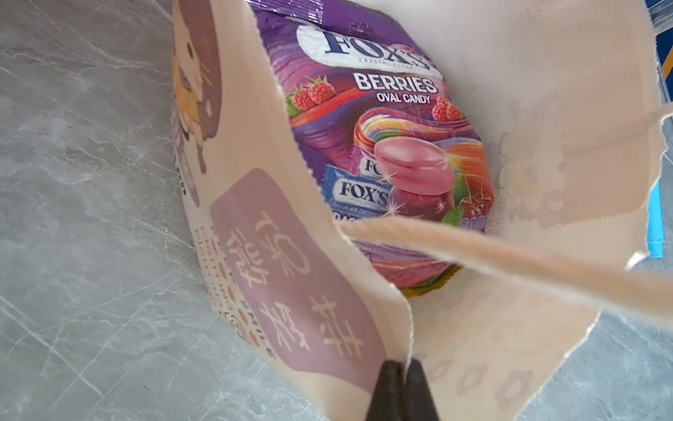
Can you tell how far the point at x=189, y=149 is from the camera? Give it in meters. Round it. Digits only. 0.16
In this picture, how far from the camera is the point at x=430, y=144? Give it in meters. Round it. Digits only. 0.22
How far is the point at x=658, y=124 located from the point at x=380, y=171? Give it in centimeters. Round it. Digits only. 14
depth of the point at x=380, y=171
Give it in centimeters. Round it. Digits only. 20
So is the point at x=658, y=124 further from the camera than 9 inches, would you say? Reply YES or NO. NO
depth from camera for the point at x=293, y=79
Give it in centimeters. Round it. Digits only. 19
